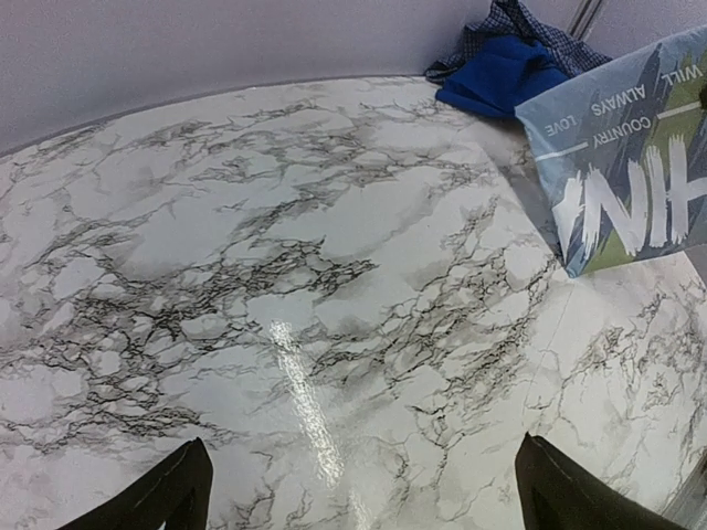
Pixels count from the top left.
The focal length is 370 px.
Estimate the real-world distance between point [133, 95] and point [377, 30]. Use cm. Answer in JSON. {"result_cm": 36.7}
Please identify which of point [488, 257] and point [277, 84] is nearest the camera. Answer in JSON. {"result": "point [488, 257]"}
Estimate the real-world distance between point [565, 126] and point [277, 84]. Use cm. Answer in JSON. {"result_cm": 38.3}
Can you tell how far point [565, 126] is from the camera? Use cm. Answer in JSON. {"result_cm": 34.3}
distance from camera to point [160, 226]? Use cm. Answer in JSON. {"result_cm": 32.7}
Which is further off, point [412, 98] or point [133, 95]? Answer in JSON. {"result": "point [412, 98]"}
